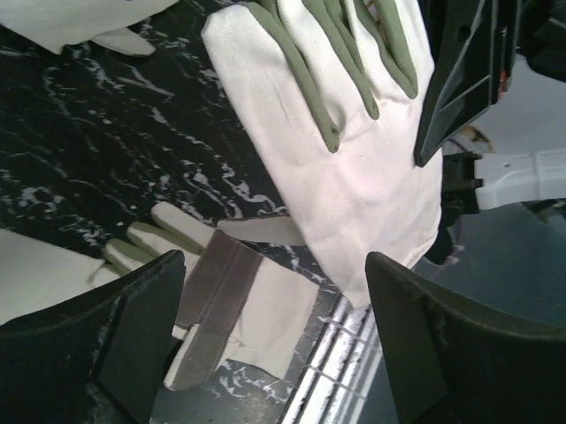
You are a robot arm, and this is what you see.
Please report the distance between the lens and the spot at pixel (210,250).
437 millimeters
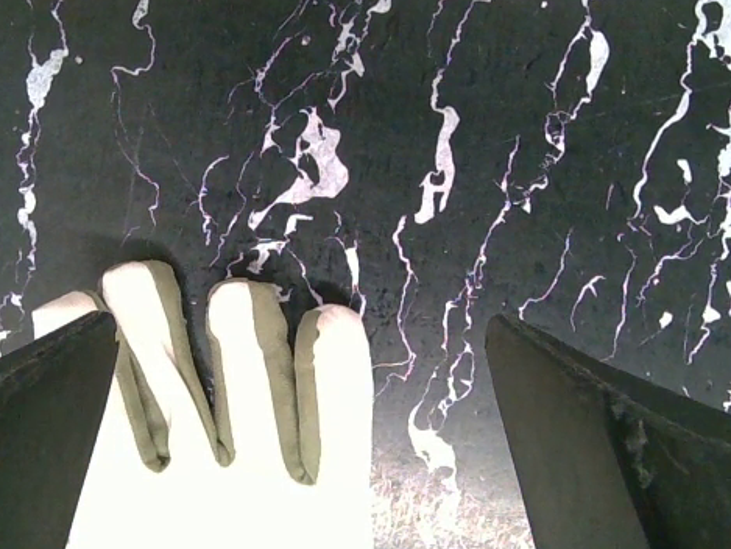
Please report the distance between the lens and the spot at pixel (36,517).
103 millimeters
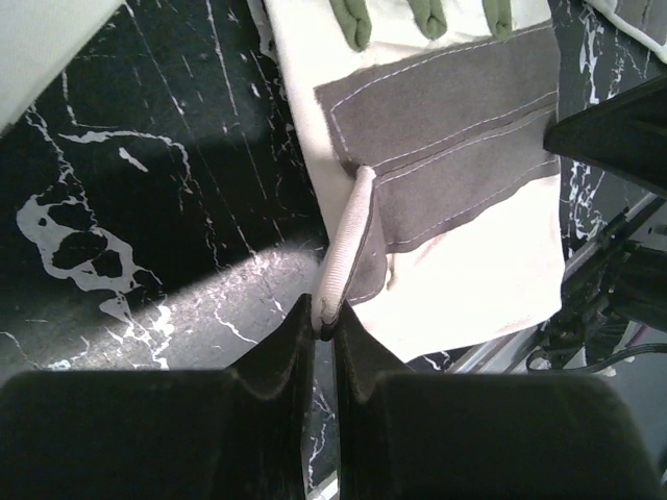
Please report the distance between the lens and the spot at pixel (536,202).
219 millimeters
